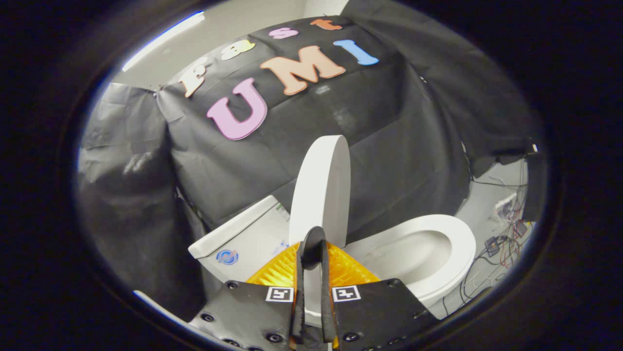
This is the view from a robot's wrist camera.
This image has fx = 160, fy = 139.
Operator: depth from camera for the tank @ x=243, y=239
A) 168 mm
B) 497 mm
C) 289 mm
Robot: C
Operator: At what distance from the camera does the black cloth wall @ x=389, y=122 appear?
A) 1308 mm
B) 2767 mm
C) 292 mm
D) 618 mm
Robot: D
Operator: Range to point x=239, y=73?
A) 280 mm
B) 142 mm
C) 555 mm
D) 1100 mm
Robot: C
